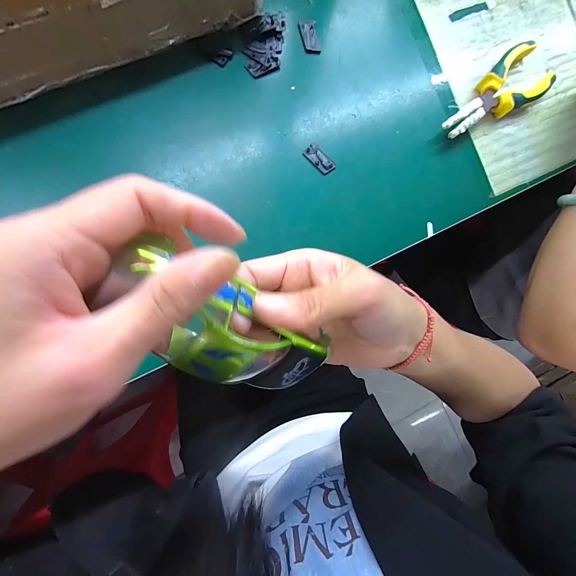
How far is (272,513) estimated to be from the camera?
286 mm

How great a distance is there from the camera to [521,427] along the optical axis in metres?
0.23

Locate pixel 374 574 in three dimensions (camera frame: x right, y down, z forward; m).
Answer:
(0.058, 0.193, 0.187)

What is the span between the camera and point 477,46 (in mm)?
323

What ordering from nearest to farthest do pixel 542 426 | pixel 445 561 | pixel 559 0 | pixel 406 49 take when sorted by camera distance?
pixel 445 561
pixel 542 426
pixel 406 49
pixel 559 0

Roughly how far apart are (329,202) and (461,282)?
0.37 meters

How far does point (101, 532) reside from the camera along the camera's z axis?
449 mm

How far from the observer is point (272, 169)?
28.0 centimetres

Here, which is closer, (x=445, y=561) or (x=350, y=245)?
(x=445, y=561)

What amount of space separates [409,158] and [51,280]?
336 millimetres

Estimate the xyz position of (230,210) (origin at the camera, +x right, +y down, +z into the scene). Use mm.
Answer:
(-56, -75, 268)

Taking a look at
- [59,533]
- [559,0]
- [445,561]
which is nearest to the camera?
[445,561]

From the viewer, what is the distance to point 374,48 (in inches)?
12.12

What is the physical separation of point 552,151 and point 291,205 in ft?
1.08

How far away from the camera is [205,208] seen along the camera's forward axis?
11.7 cm

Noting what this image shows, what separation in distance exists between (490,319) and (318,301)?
19.81 inches

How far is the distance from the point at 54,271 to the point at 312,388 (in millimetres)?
395

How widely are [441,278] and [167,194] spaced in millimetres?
556

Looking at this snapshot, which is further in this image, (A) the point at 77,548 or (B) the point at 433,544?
(A) the point at 77,548

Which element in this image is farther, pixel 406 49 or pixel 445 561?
pixel 406 49

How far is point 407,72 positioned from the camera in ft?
1.03

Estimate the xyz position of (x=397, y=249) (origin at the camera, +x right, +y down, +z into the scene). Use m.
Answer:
(0.118, -0.042, 0.299)

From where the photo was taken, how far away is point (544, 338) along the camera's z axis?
32.6 centimetres
